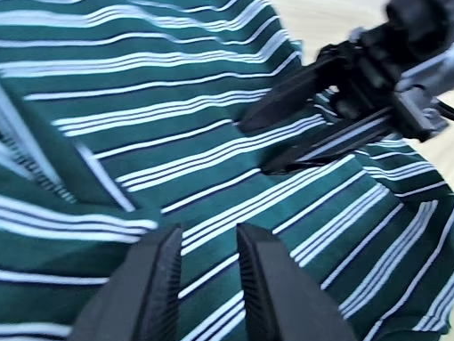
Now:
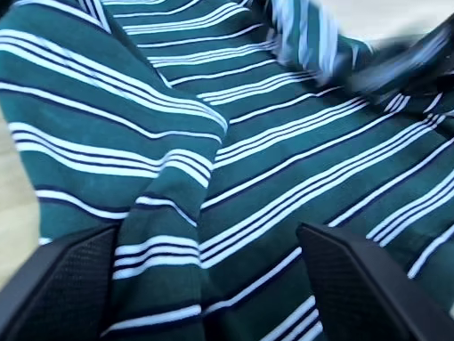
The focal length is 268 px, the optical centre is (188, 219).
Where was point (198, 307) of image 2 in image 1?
moved
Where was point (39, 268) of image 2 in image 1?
on the gripper
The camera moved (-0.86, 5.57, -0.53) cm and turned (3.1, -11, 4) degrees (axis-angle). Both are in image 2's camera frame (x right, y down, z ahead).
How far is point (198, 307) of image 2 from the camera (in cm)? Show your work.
In image 1: it moved, so can't triangulate
Depth ≈ 8.1 cm
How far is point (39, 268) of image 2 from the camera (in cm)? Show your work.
In image 1: it moves with the camera, so can't triangulate
Depth ≈ 6.3 cm
